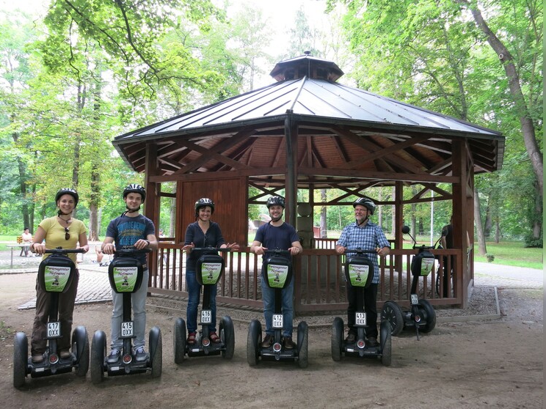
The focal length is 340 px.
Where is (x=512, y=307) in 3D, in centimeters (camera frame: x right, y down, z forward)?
(538, 231, 763)

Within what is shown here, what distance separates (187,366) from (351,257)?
2.41 metres

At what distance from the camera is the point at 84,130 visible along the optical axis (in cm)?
1735

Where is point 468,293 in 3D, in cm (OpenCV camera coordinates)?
(468, 214, 814)

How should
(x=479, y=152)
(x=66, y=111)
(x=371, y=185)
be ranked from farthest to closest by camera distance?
(x=66, y=111)
(x=371, y=185)
(x=479, y=152)

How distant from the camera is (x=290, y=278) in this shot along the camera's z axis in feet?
13.4

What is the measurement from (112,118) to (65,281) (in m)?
18.2

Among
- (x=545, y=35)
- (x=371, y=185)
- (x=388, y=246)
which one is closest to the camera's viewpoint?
(x=545, y=35)

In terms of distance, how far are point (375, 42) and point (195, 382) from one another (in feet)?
49.0

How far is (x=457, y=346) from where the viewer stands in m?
5.01

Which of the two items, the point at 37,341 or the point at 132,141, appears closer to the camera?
the point at 37,341

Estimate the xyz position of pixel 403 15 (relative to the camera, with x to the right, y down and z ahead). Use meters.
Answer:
(5.07, -7.39, 13.22)

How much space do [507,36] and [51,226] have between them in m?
18.1

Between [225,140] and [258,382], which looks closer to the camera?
[258,382]

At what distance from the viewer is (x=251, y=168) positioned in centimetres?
683

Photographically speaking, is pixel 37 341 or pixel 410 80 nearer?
pixel 37 341

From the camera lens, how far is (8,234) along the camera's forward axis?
38.3 metres

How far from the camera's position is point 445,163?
8.13m

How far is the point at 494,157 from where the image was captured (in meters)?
8.18

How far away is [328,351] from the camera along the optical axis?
465 centimetres

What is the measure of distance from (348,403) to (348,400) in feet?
0.19

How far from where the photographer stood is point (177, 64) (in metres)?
10.0

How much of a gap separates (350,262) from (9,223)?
4550 centimetres
